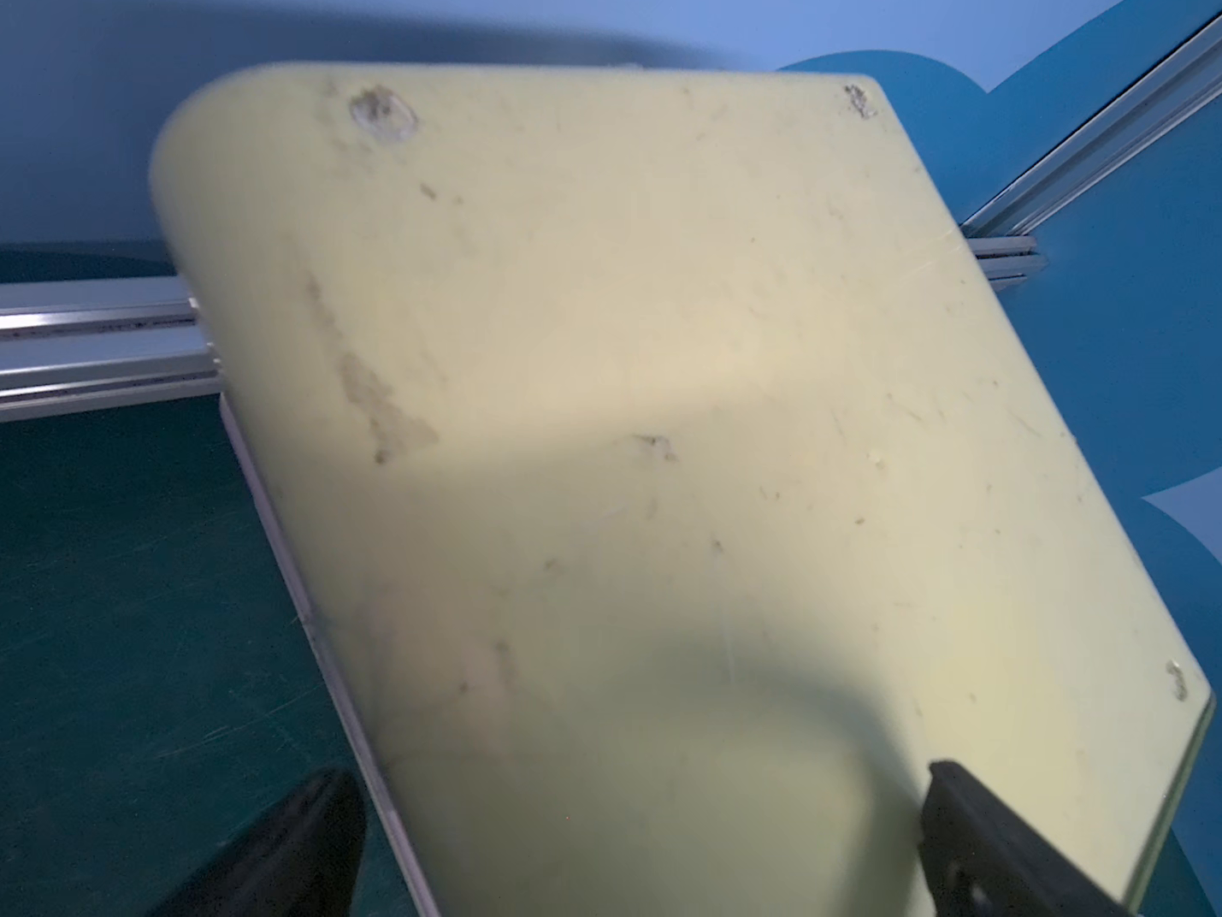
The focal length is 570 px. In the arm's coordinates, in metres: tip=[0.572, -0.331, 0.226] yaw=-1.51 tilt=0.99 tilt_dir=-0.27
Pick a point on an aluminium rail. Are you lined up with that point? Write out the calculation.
Aluminium rail: at (8, 354)
Where the gripper would land if lowered straight down: (646, 746)
Error right in the image ~ -0.164 m
Error up in the image ~ 0.105 m
Image right, in the arm's axes = (cos(yaw), sin(yaw)) = (cos(-1.51), sin(-1.51)) = (0.061, -0.998)
Image up, in the arm's axes = (-sin(yaw), cos(yaw)) = (0.998, 0.061)
Move = error right * image right + error up * image up = -0.164 * (0.061, -0.998) + 0.105 * (0.998, 0.061) = (0.095, 0.170) m
Goal = tip + move = (0.572, -0.331) + (0.095, 0.170) = (0.667, -0.161) m
Distance to move = sqrt(0.095**2 + 0.170**2) = 0.195 m
Lined up (within 0.02 m)? 0.195 >= 0.02, so no
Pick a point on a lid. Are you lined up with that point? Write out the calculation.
Lid: at (633, 423)
Where the gripper would land if lowered straight down: (646, 746)
Error right in the image ~ -0.010 m
Error up in the image ~ 0.047 m
Image right, in the arm's axes = (cos(yaw), sin(yaw)) = (cos(-1.51), sin(-1.51)) = (0.061, -0.998)
Image up, in the arm's axes = (-sin(yaw), cos(yaw)) = (0.998, 0.061)
Move = error right * image right + error up * image up = -0.010 * (0.061, -0.998) + 0.047 * (0.998, 0.061) = (0.046, 0.013) m
Goal = tip + move = (0.572, -0.331) + (0.046, 0.013) = (0.618, -0.318) m
Distance to move = sqrt(0.046**2 + 0.013**2) = 0.048 m
Lined up (within 0.02 m)? 0.048 >= 0.02, so no
